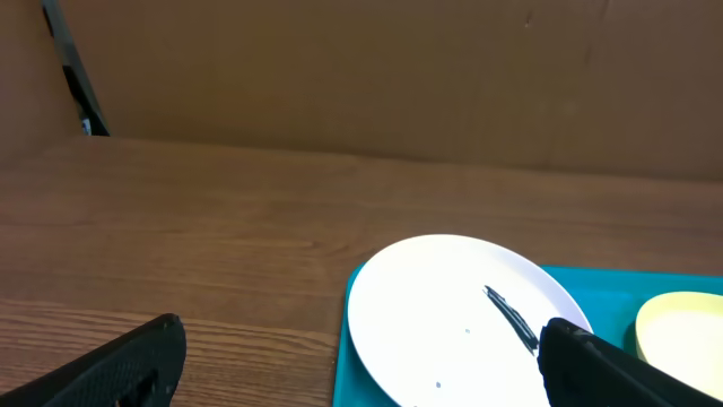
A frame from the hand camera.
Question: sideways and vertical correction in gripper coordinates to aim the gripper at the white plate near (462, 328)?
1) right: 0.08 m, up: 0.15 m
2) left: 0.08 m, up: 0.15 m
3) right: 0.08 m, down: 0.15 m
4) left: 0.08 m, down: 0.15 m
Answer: 3

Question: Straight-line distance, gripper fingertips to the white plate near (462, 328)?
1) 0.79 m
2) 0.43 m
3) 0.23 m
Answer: 3

